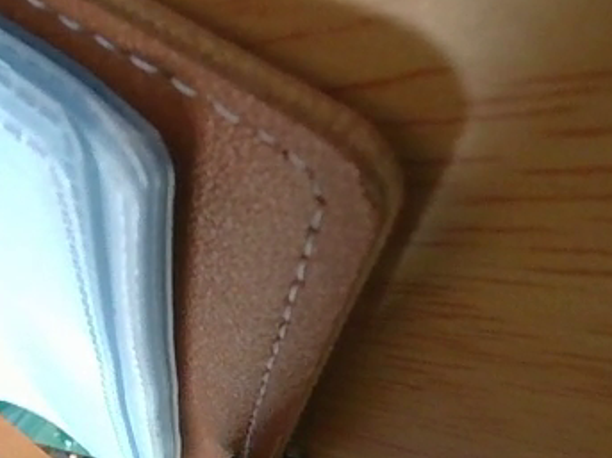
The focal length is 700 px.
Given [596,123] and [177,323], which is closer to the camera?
[596,123]

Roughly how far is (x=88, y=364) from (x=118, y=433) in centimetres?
1.6

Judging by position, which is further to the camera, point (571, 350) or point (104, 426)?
point (104, 426)

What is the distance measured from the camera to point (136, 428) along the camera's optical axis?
86mm

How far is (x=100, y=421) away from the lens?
0.309 ft

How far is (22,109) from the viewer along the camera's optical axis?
0.049 metres

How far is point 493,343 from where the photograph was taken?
5.2 centimetres

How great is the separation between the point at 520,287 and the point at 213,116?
0.023 meters

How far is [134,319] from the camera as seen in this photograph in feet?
0.209

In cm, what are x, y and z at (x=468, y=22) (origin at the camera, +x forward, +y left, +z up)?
(3.4, -0.8, 1.0)

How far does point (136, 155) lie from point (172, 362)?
3.1cm

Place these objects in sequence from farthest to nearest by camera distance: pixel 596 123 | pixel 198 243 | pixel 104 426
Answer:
pixel 104 426 > pixel 198 243 > pixel 596 123

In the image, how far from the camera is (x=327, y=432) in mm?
81

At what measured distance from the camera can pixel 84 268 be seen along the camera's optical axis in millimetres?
61

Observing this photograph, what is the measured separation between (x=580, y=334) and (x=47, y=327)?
5.7 cm

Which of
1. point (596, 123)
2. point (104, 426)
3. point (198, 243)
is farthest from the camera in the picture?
point (104, 426)

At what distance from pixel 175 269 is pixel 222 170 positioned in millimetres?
15

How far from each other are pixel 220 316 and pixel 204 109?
0.023 m

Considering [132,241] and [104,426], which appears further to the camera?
[104,426]

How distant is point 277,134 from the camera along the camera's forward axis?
43 mm

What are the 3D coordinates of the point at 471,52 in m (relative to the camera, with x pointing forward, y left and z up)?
(0.036, -0.008, 0.009)

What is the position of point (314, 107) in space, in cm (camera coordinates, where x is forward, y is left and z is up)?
(4.2, 0.0, 0.7)

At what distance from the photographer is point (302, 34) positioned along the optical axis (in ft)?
0.130
